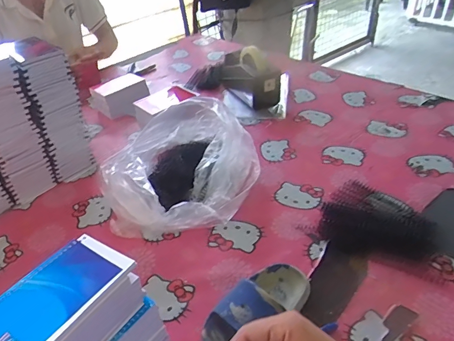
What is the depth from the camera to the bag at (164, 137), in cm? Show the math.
Edges: (99, 169), (261, 170)
Actual size parallel to the image plane ≈ 30.2 cm
Apparent size = sqrt((261 - 99)^2 + (170 - 169)^2) = 162 px
Focal length ≈ 390 px
Distance from the camera = focal length * actual size / apparent size = 390 * 30.2 / 162 = 72.7 cm
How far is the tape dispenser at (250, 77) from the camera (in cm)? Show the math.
Edges: (253, 45), (253, 109)
Actual size parallel to the image plane ≈ 17.0 cm
Apparent size = 109 - 45 = 64 px
Distance from the camera = focal length * actual size / apparent size = 390 * 17.0 / 64 = 103.6 cm
